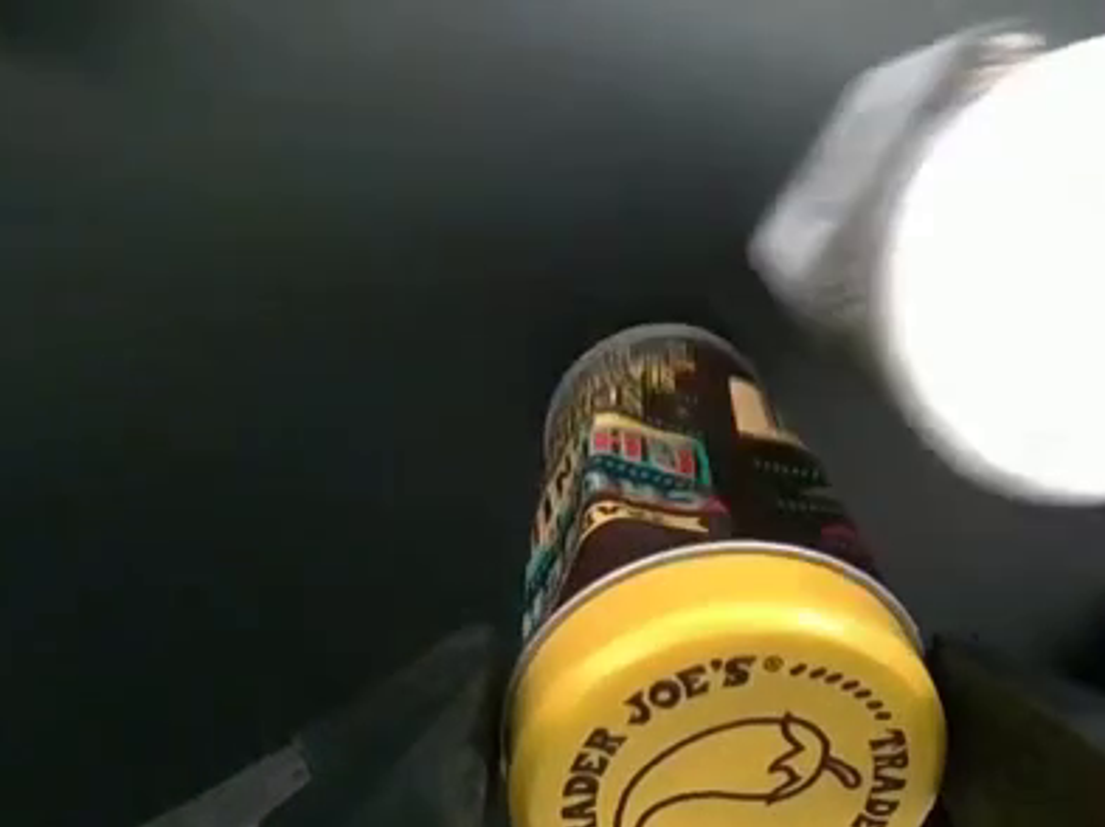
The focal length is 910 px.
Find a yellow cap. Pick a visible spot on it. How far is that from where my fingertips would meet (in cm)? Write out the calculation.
Where the fingertips would meet: at (715, 666), depth ~ 10.9 cm
Yellow cap: at (726, 715), depth ~ 9.1 cm
Ahead = object depth - fingertip depth = 9.1 - 10.9 = -1.8 cm
Right of the fingertips ~ -0.1 cm
Down from the fingertips ~ 0.2 cm
Straight-line distance = sqrt(ahead**2 + right**2 + down**2) = sqrt((-1.8)**2 + (-0.1)**2 + 0.2**2) = 1.8 cm
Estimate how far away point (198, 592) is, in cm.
23.3
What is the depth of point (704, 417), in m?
0.132
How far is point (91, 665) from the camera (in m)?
0.243
